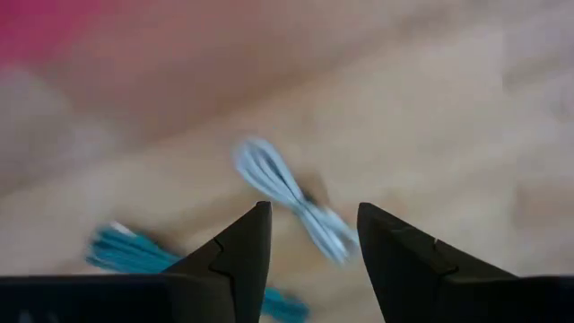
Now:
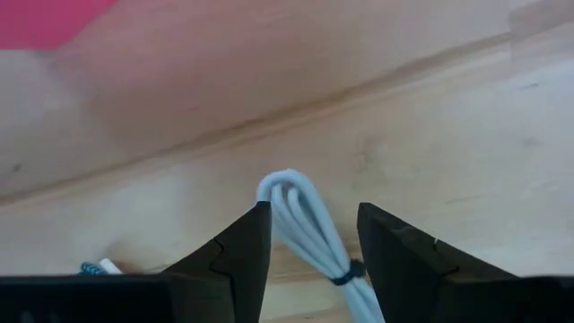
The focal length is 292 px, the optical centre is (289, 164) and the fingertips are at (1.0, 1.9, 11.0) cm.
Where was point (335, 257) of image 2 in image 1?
[292, 192]
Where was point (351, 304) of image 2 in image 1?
[310, 230]
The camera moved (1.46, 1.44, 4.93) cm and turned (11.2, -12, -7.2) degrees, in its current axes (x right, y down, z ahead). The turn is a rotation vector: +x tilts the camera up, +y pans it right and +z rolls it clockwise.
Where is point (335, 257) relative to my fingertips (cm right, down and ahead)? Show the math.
In image 1: (292, 192)
Lens distortion: small, but the parallax is too slight for a reliable depth
Estimated depth: about 13.1 cm
Right of the camera = (x - centre x) * depth / focal length = (335 - 289) * 13.1 / 292 = 2.1 cm
Down from the camera = (y - centre y) * depth / focal length = (257 - 164) * 13.1 / 292 = 4.2 cm
From the fingertips = (right, down, depth) - fingertips = (2.1, 4.2, 13.1) - (1.0, 1.9, 11.0) = (1.1, 2.3, 2.1) cm
If I closed now, would that point be between the fingertips? no
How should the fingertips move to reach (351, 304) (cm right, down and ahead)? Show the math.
In image 1: (310, 230)
Lens distortion: too large to triangulate
Estimated depth: about 13.9 cm
Right of the camera = (x - centre x) * depth / focal length = (351 - 289) * 13.9 / 292 = 3.0 cm
Down from the camera = (y - centre y) * depth / focal length = (304 - 164) * 13.9 / 292 = 6.7 cm
From the fingertips = (right, down, depth) - fingertips = (3.0, 6.7, 13.9) - (1.0, 1.9, 11.0) = (2.0, 4.8, 2.9) cm
If I closed now, would that point be between the fingertips? no
